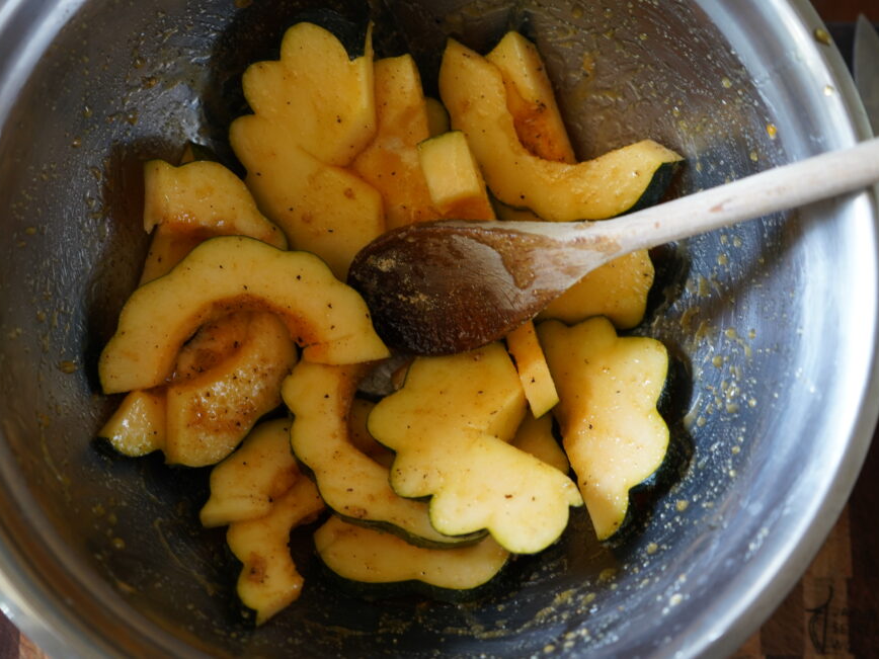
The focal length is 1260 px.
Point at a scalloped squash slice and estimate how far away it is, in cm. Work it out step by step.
Location: (231, 293)
Edges: (118, 325), (360, 297)
Apparent size = sqrt((360 - 118)^2 + (325 - 297)^2) = 244 px
True size: about 8.8 cm
Depth = focal length * true size / apparent size = 1260 * 8.8 / 244 = 45.4 cm
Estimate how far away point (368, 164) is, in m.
0.498
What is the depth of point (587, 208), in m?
0.482
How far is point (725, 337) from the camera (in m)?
0.466
